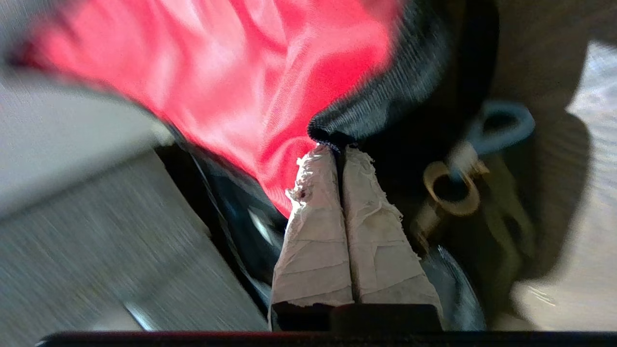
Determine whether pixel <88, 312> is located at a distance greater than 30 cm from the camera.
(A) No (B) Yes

B

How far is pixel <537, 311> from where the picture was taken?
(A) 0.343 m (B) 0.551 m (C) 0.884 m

A

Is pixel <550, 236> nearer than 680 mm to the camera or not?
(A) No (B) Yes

B

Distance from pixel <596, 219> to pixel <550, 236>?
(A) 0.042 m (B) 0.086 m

A

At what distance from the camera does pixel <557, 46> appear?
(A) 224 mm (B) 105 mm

A

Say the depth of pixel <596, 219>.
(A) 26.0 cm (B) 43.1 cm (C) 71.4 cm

A

